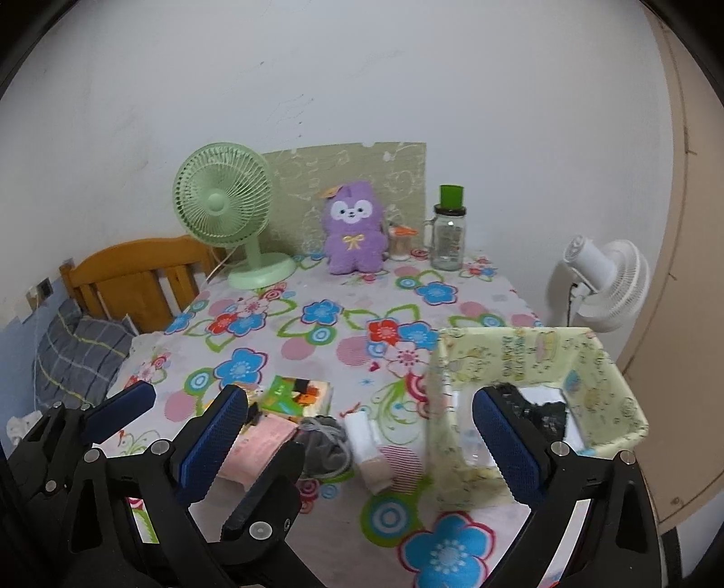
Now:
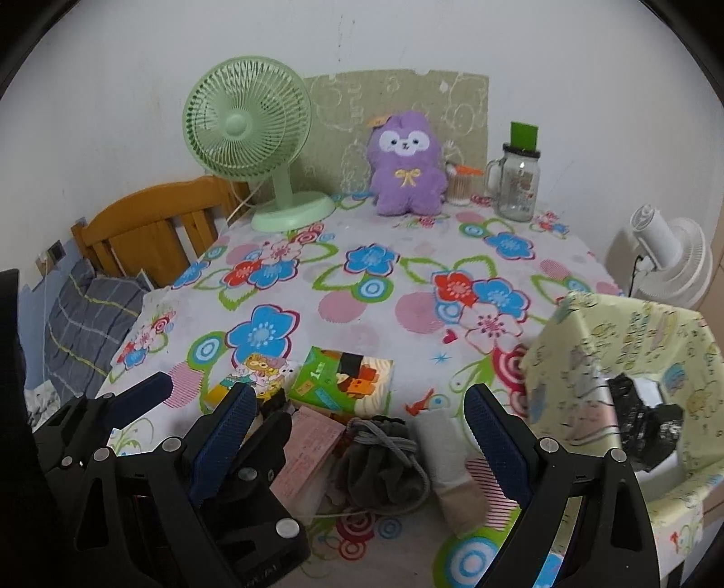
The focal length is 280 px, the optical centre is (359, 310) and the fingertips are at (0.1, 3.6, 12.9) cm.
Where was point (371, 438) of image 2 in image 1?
[312, 426]
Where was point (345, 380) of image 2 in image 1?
[297, 396]
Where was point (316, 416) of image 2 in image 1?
[279, 418]
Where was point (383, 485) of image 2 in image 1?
[319, 457]
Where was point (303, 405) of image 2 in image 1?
[270, 412]
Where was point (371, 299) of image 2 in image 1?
[319, 343]
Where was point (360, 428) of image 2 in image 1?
[305, 422]
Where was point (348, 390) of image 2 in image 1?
[299, 401]
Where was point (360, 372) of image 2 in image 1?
[307, 390]
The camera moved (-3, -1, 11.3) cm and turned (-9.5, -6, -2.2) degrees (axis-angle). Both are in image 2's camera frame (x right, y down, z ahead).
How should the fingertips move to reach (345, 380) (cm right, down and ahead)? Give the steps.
Same point in image 1: (297, 396)
Lens distortion: too large to triangulate
Depth ≈ 20.9 cm
Right of the camera ≈ -1.1 cm
Down from the camera ≈ 5.4 cm
From the fingertips = (right, down, depth) - fingertips = (-1.1, 5.4, 20.9) - (0.1, 3.6, 12.9) = (-1.2, 1.8, 8.0) cm
Would closing now pinch that exact spot? no
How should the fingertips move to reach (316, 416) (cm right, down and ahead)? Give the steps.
Same point in image 1: (279, 418)
Lens distortion: too large to triangulate
Depth ≈ 19.4 cm
Right of the camera ≈ -3.2 cm
Down from the camera ≈ 7.8 cm
From the fingertips = (right, down, depth) - fingertips = (-3.2, 7.8, 19.4) - (0.1, 3.6, 12.9) = (-3.3, 4.2, 6.5) cm
Would closing now pinch that exact spot? no
